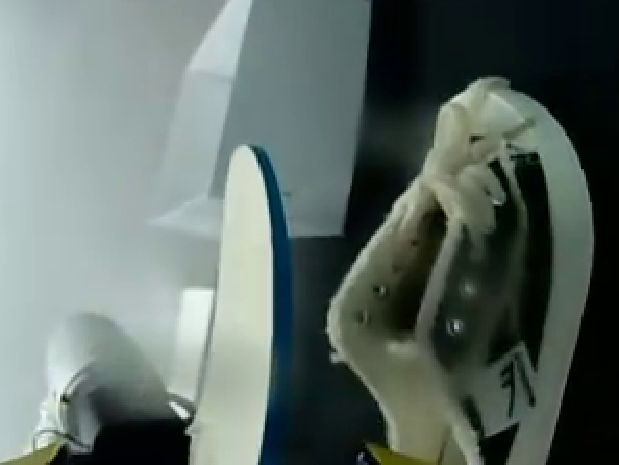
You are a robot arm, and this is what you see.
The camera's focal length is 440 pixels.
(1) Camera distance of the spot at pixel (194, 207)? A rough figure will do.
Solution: About 17 inches
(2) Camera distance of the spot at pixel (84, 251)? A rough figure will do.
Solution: About 56 inches
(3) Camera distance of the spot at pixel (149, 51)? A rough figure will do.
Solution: About 63 inches
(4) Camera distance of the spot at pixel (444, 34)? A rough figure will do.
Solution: About 14 inches
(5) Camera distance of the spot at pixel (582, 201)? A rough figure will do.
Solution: About 8 inches
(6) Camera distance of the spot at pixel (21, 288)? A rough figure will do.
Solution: About 51 inches
